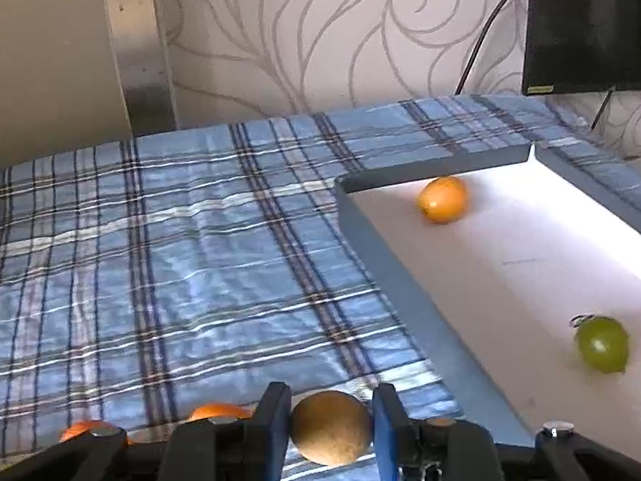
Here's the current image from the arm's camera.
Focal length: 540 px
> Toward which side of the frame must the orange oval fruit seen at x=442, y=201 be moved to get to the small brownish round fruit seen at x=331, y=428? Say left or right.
left
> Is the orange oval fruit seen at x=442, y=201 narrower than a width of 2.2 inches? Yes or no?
yes
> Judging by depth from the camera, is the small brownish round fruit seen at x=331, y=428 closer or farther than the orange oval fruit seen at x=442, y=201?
closer
